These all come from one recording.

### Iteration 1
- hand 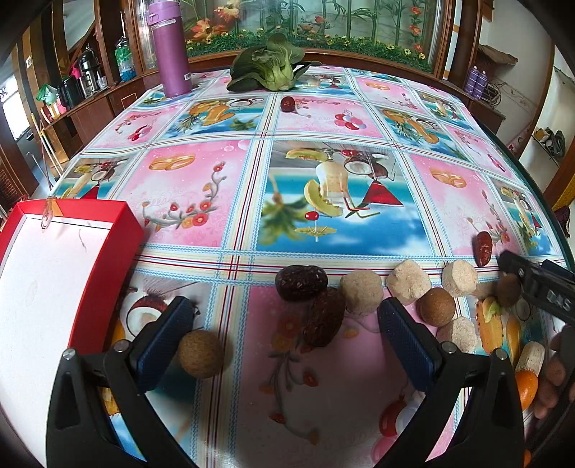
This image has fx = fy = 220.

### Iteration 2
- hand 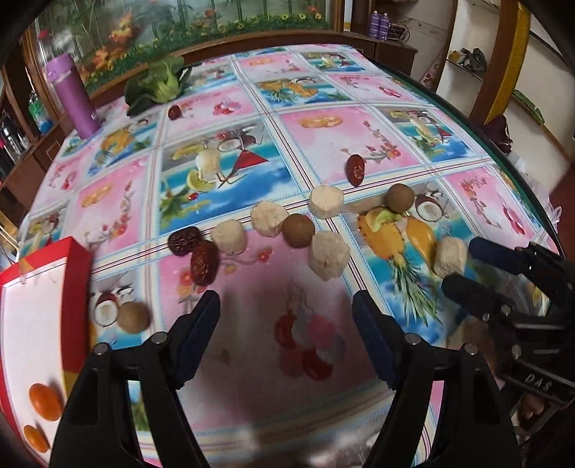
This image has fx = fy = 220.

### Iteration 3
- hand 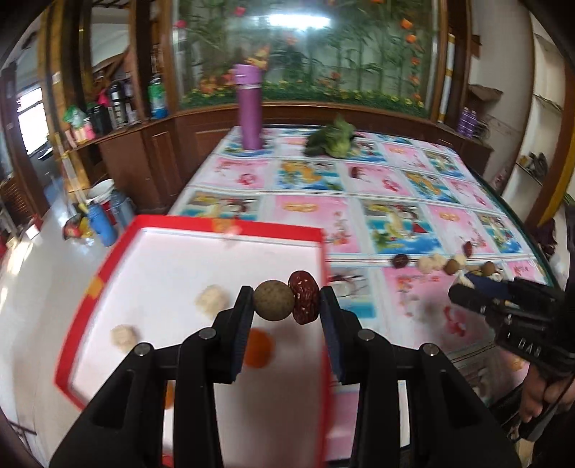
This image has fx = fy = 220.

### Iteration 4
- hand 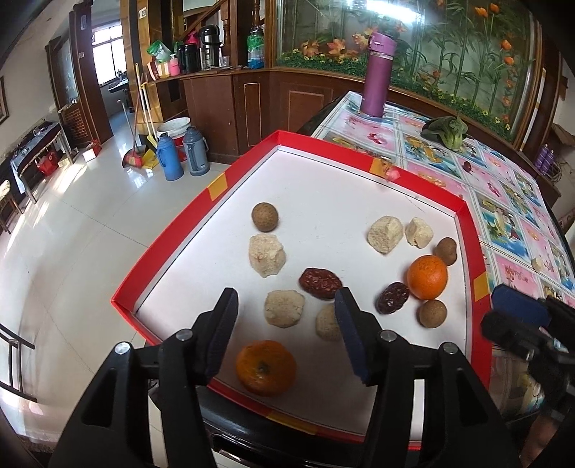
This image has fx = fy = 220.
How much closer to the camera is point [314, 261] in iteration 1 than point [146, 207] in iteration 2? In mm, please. 49 millimeters
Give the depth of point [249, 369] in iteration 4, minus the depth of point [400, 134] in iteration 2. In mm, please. -135 millimeters
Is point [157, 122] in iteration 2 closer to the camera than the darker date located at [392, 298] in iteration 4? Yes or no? no
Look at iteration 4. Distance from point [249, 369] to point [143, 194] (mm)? 1715 millimeters
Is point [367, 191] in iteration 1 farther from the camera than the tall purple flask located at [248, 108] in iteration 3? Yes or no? no
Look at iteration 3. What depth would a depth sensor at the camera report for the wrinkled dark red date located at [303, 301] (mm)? 117 millimeters
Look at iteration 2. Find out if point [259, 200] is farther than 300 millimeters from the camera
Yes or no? no
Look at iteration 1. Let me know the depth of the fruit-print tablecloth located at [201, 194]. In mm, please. 162 millimeters
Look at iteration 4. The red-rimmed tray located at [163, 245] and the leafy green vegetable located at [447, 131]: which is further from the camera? the leafy green vegetable
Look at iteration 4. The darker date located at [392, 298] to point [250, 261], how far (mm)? 103 millimeters
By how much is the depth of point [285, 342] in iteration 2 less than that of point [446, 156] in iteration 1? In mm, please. 92 millimeters
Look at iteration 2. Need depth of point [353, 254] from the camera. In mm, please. 149 millimeters
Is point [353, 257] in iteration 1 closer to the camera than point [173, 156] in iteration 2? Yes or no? yes
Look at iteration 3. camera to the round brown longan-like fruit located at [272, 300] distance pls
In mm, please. 110 millimeters
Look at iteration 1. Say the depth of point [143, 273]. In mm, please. 121 millimeters
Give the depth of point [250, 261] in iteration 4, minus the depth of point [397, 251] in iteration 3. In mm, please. -125 millimeters
